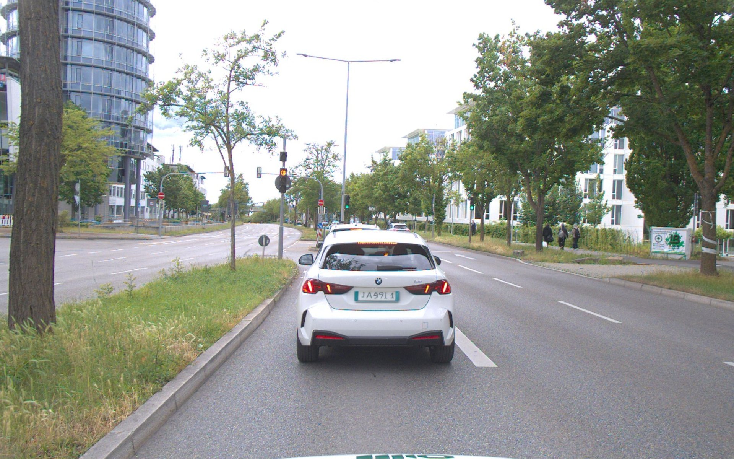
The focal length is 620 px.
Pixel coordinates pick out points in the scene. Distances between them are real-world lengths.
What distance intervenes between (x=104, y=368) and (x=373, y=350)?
3.00 metres

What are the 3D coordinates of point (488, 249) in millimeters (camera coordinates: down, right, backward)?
(1307, 6610, -35332)

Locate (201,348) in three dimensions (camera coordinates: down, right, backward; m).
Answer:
(1.33, -1.96, -7.04)

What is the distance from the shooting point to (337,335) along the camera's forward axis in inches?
256

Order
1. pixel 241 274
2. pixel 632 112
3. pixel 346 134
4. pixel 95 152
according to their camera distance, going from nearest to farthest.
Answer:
pixel 241 274 → pixel 632 112 → pixel 346 134 → pixel 95 152

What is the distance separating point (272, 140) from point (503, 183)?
79.9 ft

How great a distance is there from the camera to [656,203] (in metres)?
32.2

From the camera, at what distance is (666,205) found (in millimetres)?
31598

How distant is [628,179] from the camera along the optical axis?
33.1 metres

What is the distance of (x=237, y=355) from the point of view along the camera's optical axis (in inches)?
290

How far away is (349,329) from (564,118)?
47.9 feet

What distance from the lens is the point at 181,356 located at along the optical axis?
20.2ft

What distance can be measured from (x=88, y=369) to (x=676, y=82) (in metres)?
16.5

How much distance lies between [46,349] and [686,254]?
30.1m

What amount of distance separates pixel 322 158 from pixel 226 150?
6149 cm

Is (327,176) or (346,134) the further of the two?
(327,176)

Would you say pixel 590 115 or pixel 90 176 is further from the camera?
pixel 90 176

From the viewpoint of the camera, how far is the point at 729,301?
40.9 ft

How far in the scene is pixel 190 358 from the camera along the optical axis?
246 inches

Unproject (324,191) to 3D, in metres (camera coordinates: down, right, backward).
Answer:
(-3.06, -4.63, -58.54)

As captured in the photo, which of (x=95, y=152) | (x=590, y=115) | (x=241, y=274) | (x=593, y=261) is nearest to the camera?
(x=241, y=274)

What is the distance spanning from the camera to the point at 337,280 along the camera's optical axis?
6491 mm

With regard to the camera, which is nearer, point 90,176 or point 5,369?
point 5,369
